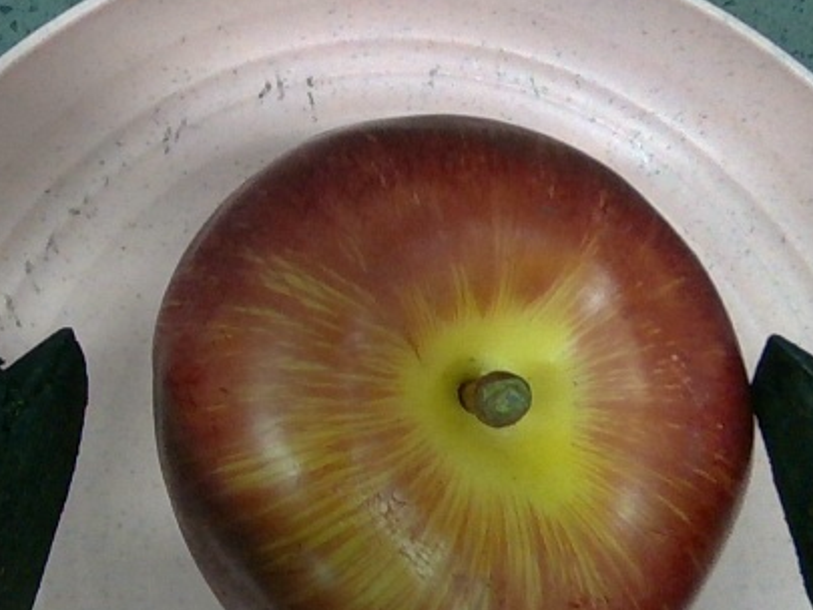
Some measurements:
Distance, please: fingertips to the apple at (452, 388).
I estimate 1.5 centimetres.
